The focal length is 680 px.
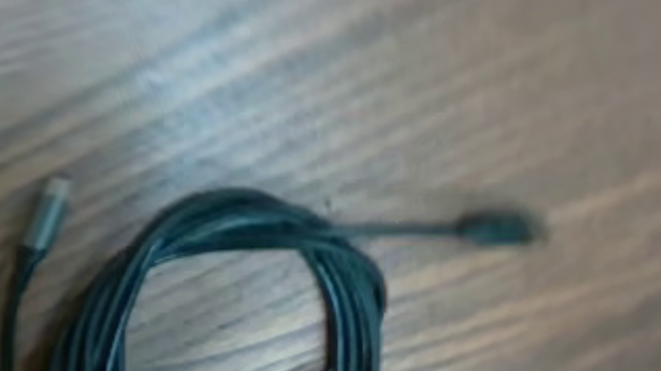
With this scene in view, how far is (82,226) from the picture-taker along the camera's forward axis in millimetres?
244

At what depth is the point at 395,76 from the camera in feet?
0.92

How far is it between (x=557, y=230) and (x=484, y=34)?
9.0 centimetres

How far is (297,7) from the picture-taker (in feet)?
0.87

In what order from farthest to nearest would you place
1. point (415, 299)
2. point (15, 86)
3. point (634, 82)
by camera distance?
point (634, 82)
point (415, 299)
point (15, 86)

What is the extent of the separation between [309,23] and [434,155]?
0.242 ft

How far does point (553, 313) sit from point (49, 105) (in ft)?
0.75

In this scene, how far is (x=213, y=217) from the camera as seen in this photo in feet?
0.81

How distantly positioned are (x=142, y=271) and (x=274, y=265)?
0.176 ft

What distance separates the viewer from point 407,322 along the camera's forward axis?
0.937 ft

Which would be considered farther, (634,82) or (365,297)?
(634,82)

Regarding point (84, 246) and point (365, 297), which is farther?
point (365, 297)

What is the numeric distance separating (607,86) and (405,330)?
0.14 m

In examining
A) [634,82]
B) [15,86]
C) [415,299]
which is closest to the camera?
[15,86]

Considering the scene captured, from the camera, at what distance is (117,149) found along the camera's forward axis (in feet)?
0.81

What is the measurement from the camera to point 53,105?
0.787 feet

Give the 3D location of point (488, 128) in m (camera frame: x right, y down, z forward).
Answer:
(0.065, -0.023, 0.293)

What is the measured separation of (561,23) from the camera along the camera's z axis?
0.989ft

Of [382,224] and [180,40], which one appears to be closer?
[180,40]

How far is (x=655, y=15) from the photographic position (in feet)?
1.03

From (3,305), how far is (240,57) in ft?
0.42

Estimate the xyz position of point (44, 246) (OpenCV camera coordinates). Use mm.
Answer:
(-104, 22, 236)

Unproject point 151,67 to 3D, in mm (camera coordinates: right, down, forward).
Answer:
(-68, -44, 250)
